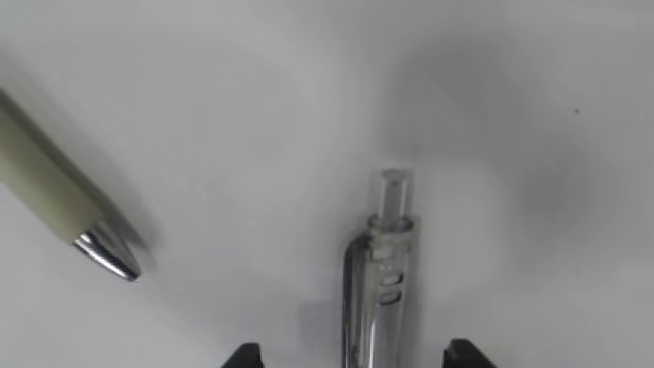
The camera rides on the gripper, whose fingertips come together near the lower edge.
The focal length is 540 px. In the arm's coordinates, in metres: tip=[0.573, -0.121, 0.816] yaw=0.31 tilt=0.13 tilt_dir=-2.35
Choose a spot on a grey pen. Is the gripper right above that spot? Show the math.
Grey pen: pixel (374, 329)
Where the gripper would land: (355, 316)
Error right in the picture ≈ 0.005 m
Error up in the picture ≈ -0.003 m
Picture right, in the arm's axes = (cos(yaw), sin(yaw)) = (cos(0.31), sin(0.31)) = (0.952, 0.305)
Picture up, in the arm's axes = (-sin(yaw), cos(yaw)) = (-0.305, 0.952)
Move = error right × picture right + error up × picture up = 0.005 × (0.952, 0.305) + (-0.003) × (-0.305, 0.952) = (0.006, -0.001) m
Goal = tip + move = (0.573, -0.121) + (0.006, -0.001) = (0.579, -0.122) m
Distance to move = √(0.006² + (-0.001)²) = 0.006 m
Lined up (within 0.02 m)? 0.006 < 0.02, so yes
